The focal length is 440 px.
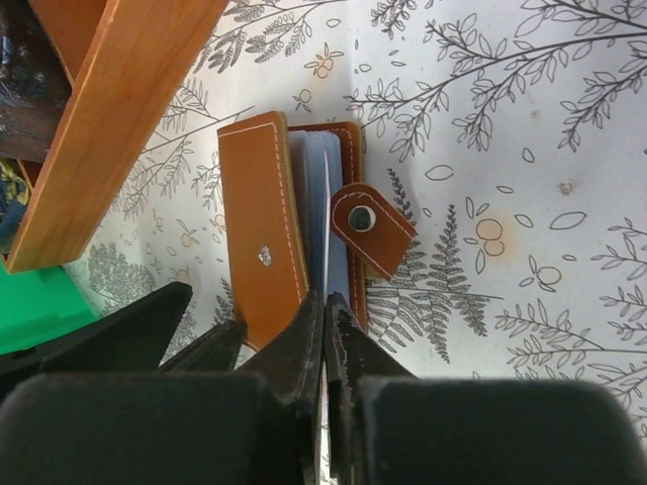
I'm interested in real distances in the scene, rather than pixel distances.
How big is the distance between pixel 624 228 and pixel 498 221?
0.036 m

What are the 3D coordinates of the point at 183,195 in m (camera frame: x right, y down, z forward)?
(-0.079, -0.027, 0.249)

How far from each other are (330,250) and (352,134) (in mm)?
46

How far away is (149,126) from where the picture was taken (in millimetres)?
250

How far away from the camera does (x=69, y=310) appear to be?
0.330m

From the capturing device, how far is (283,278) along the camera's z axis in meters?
0.165

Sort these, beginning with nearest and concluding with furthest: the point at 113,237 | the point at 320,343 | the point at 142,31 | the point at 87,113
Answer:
the point at 320,343 < the point at 142,31 < the point at 87,113 < the point at 113,237

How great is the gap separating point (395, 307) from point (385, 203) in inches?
1.88

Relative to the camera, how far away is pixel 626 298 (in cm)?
13.0

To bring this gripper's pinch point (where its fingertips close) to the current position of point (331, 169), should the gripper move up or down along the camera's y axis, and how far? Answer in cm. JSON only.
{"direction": "up", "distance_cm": 4.6}

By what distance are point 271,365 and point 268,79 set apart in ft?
0.495

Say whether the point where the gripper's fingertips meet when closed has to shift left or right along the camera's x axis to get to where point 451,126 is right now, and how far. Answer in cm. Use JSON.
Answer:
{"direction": "right", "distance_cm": 4.4}

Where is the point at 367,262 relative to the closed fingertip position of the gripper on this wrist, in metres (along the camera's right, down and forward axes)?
(0.015, -0.013, 0.010)

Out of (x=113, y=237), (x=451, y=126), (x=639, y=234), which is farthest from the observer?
(x=113, y=237)

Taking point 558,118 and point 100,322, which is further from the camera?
point 100,322

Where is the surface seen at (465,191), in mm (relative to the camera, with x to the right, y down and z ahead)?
(50, -18, 154)

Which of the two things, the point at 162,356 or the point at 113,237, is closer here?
the point at 162,356

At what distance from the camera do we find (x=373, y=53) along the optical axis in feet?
0.543

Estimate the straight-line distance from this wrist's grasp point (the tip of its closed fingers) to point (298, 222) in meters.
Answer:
0.030

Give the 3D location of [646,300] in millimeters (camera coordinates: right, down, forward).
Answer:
(96, 17, 127)

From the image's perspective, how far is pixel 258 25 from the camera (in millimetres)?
196

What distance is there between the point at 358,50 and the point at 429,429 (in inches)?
6.44

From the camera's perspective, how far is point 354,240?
6.18 inches

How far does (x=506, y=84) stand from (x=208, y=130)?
148mm

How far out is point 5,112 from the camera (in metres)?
0.211

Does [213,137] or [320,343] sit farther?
[213,137]

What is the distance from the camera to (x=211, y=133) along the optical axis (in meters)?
0.226
